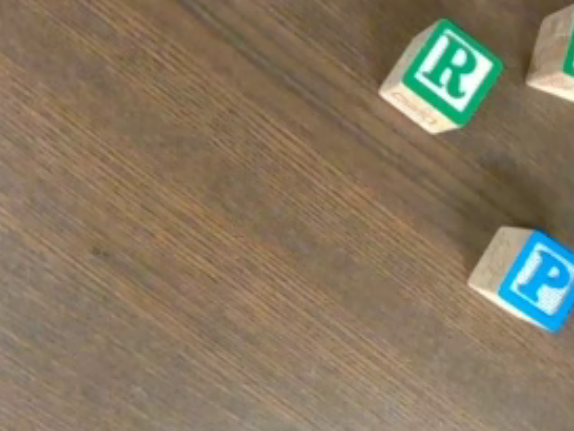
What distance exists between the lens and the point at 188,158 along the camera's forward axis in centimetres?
27.4

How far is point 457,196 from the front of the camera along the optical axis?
287mm

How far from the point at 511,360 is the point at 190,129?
0.17 metres

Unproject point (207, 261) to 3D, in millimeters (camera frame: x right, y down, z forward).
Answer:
(-32, 19, 276)

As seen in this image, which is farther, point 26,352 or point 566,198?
point 566,198

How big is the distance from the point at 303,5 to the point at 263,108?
45 millimetres

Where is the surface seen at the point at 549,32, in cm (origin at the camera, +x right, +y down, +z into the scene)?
(10.9, -7.6, 28.0)

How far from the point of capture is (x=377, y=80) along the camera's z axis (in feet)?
0.92

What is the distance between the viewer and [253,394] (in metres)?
0.28

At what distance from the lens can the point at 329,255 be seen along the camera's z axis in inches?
11.10

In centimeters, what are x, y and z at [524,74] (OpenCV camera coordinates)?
(10.2, -6.0, 28.9)

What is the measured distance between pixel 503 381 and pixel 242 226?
13.2 cm

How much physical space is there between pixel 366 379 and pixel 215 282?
0.08 meters

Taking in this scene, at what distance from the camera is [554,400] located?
11.67 inches

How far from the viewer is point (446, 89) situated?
0.25 meters

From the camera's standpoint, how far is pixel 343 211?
282 mm

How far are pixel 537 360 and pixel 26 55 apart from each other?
24.6 cm

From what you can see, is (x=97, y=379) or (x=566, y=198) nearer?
(x=97, y=379)

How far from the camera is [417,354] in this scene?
0.945 feet

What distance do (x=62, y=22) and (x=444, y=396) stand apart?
0.715 ft
